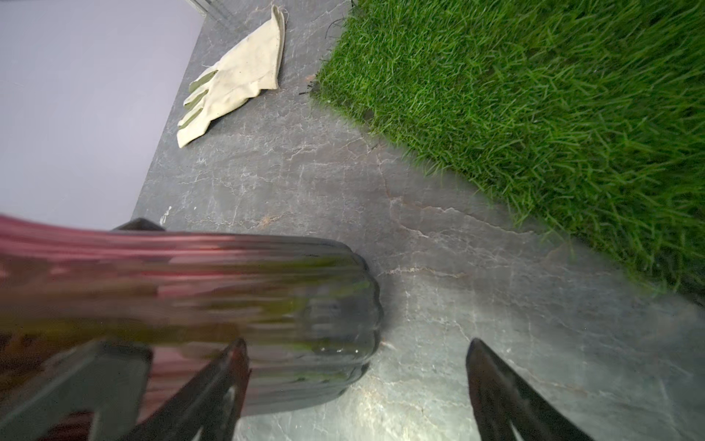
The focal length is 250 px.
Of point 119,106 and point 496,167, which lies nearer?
point 496,167

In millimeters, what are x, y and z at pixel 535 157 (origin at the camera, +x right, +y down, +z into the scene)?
(110, -33, 149)

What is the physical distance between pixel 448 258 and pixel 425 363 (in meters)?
0.07

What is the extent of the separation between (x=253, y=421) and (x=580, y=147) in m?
0.32

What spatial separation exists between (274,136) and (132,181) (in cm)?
41.0

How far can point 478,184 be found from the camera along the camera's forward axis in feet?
0.54

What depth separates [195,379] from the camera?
0.08m

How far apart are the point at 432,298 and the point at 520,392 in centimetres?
9.9

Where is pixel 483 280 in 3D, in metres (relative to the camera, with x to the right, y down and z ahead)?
(0.083, 0.038, 0.156)

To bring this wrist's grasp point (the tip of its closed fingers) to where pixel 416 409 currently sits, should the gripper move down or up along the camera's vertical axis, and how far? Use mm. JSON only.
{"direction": "down", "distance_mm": 67}

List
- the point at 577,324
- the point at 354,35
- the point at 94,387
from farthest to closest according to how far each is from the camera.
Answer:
the point at 354,35 → the point at 577,324 → the point at 94,387

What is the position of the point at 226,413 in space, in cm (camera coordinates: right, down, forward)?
(-4.4, 6.4, 8.6)

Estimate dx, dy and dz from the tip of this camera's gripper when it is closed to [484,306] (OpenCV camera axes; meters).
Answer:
(0.081, 0.002, 0.058)

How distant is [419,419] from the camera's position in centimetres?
15.9

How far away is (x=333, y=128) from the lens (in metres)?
0.25

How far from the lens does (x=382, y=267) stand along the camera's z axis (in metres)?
0.20

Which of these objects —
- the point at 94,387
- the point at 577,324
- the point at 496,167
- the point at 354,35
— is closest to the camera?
the point at 94,387

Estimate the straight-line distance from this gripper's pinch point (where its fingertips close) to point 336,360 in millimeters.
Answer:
55

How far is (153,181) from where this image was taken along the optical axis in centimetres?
48.8

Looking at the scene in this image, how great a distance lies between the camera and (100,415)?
7.0cm

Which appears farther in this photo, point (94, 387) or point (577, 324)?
point (577, 324)

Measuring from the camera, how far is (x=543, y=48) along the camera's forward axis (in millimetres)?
152

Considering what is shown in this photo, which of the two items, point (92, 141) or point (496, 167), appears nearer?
point (496, 167)

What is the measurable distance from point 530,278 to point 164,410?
17.3 centimetres

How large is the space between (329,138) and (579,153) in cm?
19.4

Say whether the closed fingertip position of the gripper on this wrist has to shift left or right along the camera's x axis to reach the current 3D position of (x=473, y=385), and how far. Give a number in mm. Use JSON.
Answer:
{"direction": "right", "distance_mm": 43}

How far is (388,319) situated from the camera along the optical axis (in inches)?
7.21
